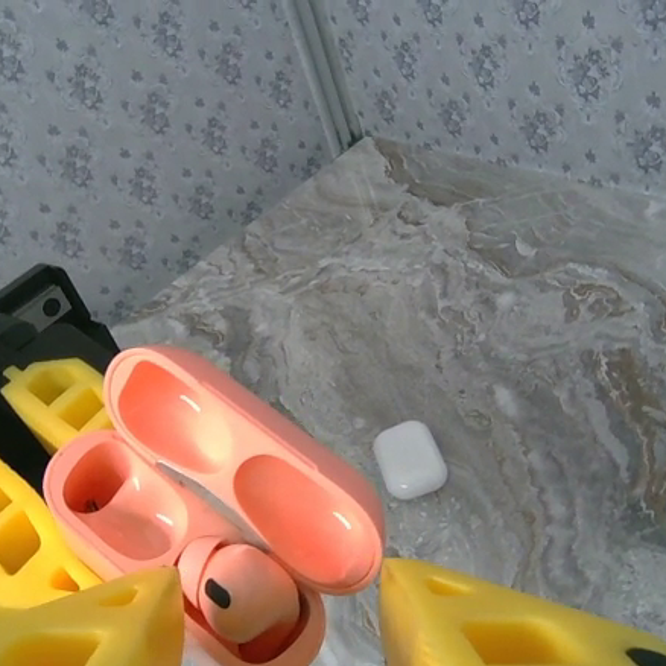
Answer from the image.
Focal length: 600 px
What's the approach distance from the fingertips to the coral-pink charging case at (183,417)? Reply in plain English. 3.0 centimeters from the fingertips.
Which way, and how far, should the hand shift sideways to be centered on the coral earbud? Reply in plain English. Probably 0.6 centimeters to the left.
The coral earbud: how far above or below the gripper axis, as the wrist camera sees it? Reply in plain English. Roughly 0.5 centimeters down.
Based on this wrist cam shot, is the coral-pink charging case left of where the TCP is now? Yes
